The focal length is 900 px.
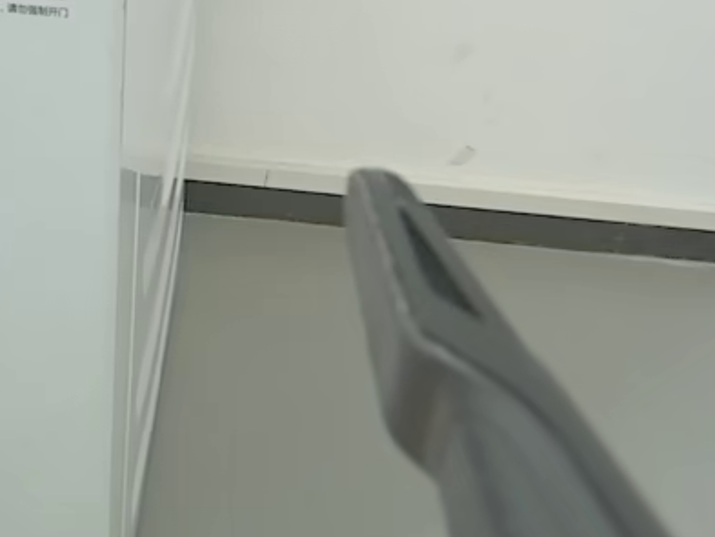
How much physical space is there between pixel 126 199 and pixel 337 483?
0.460m

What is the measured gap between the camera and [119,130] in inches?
12.80

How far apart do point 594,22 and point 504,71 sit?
3.81 inches

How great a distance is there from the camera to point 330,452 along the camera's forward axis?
0.797 metres

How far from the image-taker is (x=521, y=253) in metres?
1.081

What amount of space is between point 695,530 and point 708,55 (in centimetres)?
46.6

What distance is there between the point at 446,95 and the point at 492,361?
0.922 m

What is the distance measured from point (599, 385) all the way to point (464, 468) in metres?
0.862

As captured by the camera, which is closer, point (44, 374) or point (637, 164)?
point (44, 374)

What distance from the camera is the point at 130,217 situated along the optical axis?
1.260 feet

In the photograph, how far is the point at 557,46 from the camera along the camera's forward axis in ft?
3.147

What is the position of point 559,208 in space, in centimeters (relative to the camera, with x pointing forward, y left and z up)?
(105.9, -21.6, 7.0)

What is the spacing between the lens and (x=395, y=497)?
2.527 ft

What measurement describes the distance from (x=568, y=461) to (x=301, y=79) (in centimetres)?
92.0

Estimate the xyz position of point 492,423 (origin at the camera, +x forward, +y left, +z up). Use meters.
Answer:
(0.085, -0.011, -0.013)

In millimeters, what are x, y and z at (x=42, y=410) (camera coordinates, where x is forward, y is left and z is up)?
(407, 144, -67)

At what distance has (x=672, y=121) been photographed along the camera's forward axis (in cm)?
101.5

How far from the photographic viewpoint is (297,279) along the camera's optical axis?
982mm

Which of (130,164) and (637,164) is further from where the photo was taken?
(637,164)

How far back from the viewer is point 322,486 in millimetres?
766
